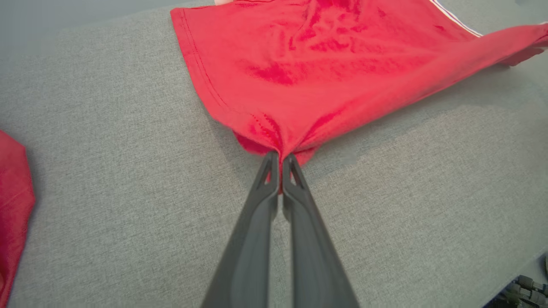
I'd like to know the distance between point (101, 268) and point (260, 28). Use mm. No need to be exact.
278 mm
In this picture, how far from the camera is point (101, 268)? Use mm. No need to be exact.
144 mm
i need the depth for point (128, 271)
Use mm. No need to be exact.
146 mm
